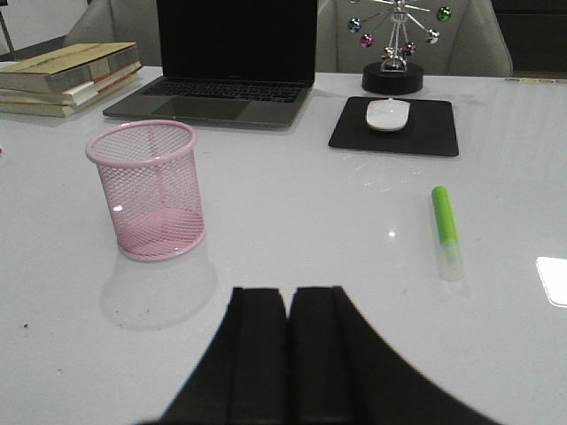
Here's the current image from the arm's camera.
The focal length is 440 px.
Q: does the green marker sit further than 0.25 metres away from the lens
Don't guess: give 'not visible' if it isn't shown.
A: Yes.
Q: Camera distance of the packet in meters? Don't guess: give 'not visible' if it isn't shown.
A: not visible
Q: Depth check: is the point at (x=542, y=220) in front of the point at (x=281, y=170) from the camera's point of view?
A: Yes.
